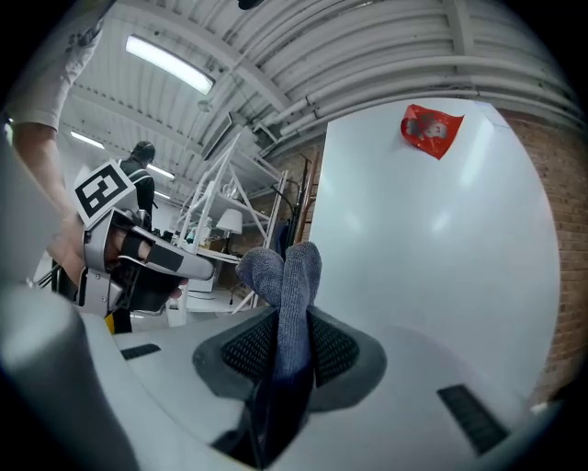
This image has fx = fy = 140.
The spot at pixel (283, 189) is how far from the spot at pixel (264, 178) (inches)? approximately 9.7 in
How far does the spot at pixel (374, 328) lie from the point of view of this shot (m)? approximately 0.170 m
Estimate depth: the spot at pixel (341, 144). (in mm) approximately 311 mm
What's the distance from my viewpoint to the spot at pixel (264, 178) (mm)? approximately 1344 mm
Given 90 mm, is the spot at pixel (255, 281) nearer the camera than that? no
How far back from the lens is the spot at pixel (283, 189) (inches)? approximately 51.7 in
